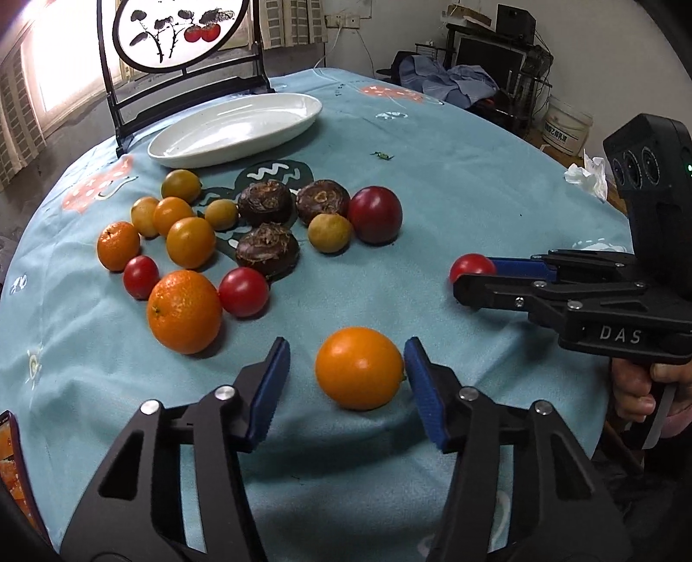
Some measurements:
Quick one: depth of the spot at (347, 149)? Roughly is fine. 0.28 m
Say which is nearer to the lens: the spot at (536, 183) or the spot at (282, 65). the spot at (536, 183)
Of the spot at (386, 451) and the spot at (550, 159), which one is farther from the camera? the spot at (550, 159)
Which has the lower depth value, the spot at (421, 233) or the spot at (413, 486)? the spot at (413, 486)
